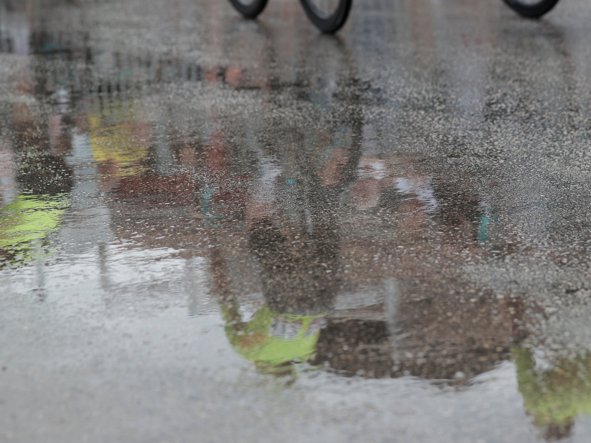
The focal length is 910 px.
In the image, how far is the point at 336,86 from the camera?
5.38 m

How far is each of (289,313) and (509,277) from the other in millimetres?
690

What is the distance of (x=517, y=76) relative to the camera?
5323 millimetres

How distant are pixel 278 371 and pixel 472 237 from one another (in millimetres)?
1015

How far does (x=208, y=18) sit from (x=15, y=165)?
4.35m

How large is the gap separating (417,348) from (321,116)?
2.53 meters

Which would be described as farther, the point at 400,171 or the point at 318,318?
the point at 400,171

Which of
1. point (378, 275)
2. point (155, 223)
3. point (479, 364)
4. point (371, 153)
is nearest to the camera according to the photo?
point (479, 364)

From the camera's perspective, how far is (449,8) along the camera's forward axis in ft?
26.6

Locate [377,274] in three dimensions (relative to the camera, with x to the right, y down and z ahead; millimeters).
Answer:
(256, 166, 2826)

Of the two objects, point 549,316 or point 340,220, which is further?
point 340,220

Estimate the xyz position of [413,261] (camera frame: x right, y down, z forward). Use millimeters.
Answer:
(379, 130, 2895)

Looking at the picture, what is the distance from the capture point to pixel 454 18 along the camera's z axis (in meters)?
7.51

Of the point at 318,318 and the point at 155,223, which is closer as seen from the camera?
the point at 318,318

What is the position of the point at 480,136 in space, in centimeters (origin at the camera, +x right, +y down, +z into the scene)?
(87, -40, 421)

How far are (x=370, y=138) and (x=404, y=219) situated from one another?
1106mm

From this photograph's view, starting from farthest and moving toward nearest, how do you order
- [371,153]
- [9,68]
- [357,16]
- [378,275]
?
[357,16] → [9,68] → [371,153] → [378,275]

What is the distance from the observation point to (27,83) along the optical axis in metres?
5.95

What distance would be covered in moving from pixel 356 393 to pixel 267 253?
0.91 m

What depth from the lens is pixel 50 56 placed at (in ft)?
22.3

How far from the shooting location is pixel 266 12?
27.6ft

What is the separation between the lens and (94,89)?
5.66 m

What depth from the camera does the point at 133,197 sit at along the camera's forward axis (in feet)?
11.9
